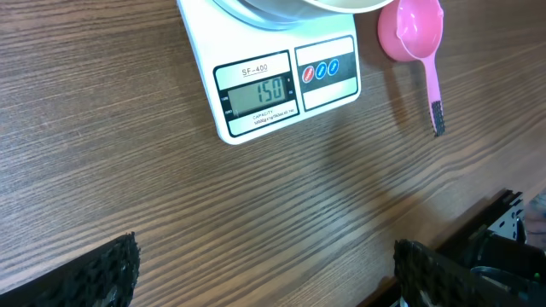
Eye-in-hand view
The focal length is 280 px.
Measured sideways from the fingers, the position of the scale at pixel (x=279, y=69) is 5 millimeters right.
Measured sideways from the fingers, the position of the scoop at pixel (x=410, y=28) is 151 millimeters right.
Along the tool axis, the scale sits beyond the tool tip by 160 millimeters.
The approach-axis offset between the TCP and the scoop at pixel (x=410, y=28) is 264 millimeters.
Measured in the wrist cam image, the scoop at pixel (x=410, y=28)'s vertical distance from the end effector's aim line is 64 millimeters up.
